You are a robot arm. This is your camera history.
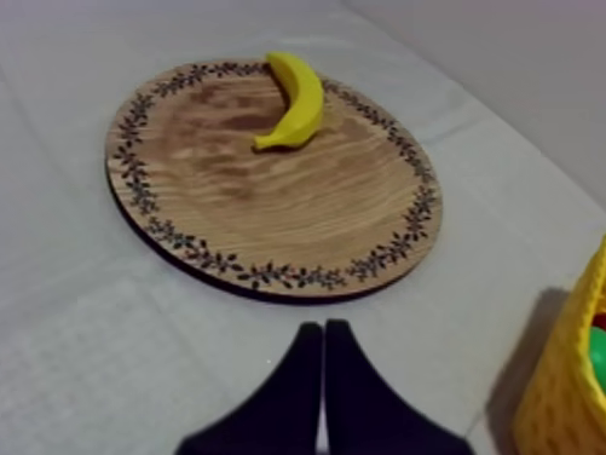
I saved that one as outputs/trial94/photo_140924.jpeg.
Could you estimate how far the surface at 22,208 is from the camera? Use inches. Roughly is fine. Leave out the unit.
12
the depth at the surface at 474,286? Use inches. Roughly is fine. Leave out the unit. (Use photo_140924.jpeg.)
15
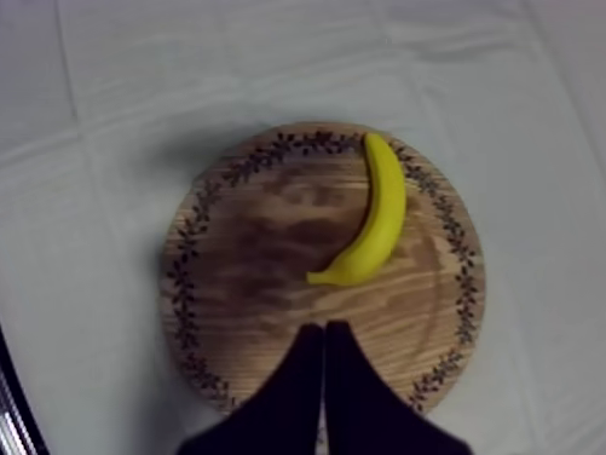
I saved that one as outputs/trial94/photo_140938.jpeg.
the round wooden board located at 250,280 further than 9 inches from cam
Yes
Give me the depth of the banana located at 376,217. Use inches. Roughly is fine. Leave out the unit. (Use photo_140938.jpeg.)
16
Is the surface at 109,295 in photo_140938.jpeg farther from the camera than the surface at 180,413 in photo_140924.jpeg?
Yes
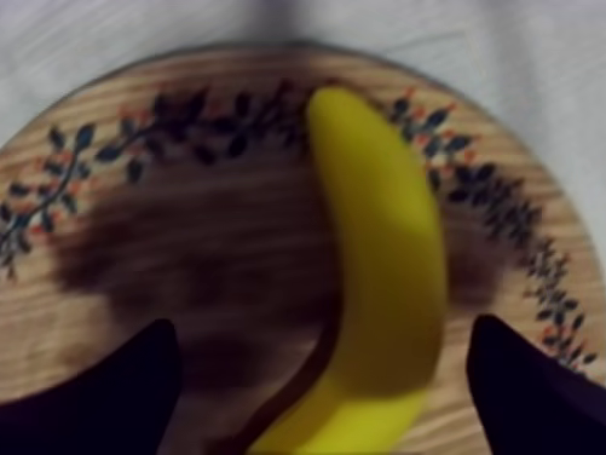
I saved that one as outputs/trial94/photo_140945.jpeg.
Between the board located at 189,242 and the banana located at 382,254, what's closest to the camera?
banana
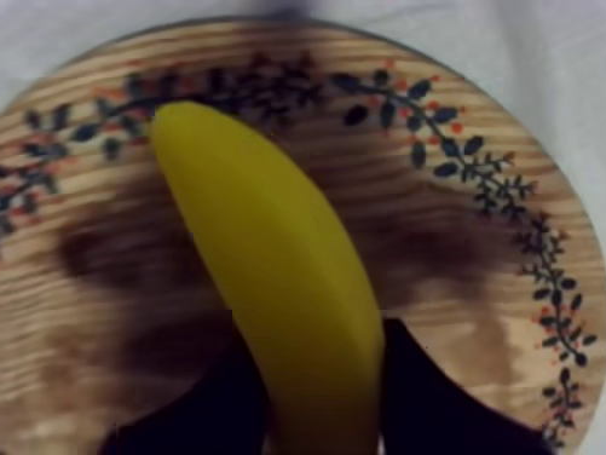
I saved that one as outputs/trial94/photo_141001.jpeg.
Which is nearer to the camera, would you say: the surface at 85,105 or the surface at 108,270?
surface at 85,105
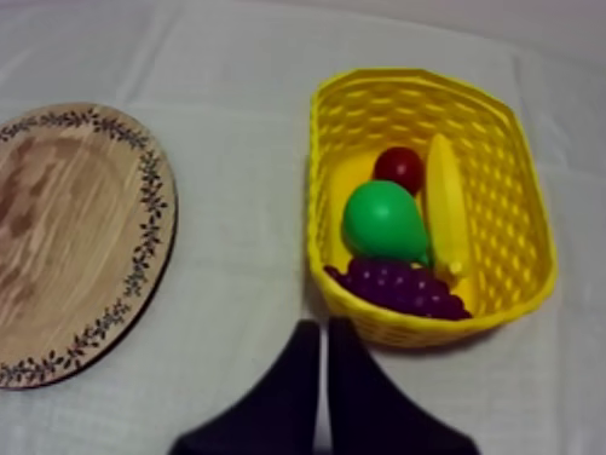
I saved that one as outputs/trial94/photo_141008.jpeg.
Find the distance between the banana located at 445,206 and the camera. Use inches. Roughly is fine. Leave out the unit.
15
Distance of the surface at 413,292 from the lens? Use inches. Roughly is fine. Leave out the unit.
13
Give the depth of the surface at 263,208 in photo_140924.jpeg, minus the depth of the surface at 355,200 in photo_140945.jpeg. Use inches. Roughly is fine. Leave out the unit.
10
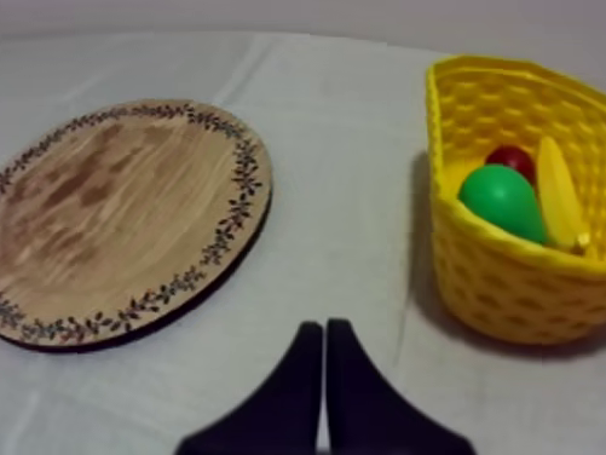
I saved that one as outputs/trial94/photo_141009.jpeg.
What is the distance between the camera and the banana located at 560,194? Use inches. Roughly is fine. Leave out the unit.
13
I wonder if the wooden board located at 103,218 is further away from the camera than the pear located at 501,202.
Yes
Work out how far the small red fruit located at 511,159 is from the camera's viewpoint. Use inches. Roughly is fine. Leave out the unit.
14
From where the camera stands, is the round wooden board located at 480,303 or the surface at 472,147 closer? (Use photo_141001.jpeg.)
surface at 472,147
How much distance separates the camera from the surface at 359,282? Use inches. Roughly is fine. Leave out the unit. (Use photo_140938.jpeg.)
17
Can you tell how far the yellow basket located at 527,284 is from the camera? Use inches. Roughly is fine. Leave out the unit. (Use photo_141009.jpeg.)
9
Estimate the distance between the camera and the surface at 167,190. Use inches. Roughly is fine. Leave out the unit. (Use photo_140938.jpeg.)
16
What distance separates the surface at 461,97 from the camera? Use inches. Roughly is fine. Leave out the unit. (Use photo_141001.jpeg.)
5
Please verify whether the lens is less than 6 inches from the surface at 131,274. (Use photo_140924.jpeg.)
No
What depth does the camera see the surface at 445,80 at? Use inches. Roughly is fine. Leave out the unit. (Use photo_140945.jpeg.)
6
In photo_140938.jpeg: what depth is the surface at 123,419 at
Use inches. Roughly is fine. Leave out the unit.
15
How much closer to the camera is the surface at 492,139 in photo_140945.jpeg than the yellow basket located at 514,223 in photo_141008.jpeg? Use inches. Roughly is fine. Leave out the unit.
9
